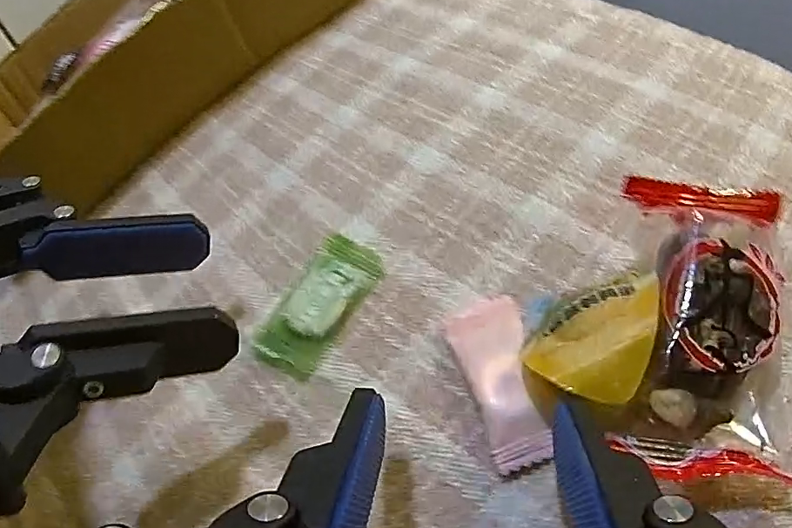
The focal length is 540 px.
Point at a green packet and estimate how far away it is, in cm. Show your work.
Position in the image: (307, 320)
Endpoints: (275, 365), (361, 245)
Size in the image = √((361 - 275)² + (365 - 245)²) = 148 px
Real size ≈ 4.8 cm
Distance = focal length × real size / size in the image = 540 × 4.8 / 148 = 17.5 cm
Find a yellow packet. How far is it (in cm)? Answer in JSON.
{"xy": [592, 343], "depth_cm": 12.2}
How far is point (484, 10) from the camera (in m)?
0.242
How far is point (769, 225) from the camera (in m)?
0.136
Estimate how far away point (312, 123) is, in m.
0.218
